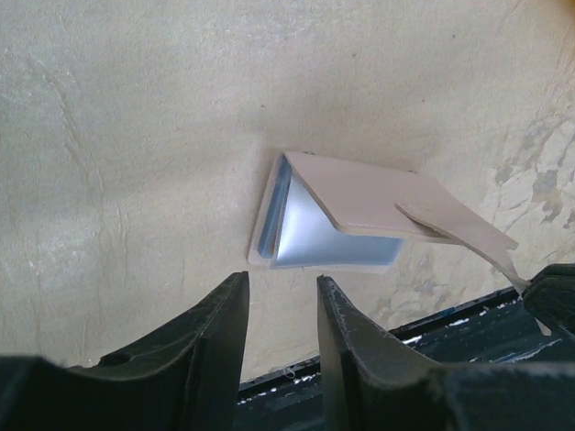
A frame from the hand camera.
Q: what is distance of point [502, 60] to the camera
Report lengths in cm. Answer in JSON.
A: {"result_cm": 25.4}
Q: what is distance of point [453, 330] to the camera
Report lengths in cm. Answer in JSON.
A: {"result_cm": 32.1}
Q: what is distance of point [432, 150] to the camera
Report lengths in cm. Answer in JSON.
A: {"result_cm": 26.2}
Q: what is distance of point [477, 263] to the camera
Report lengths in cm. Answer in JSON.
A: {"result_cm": 30.9}
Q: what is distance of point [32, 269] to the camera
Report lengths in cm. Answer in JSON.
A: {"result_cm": 21.6}
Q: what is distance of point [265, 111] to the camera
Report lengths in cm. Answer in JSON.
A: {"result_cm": 22.3}
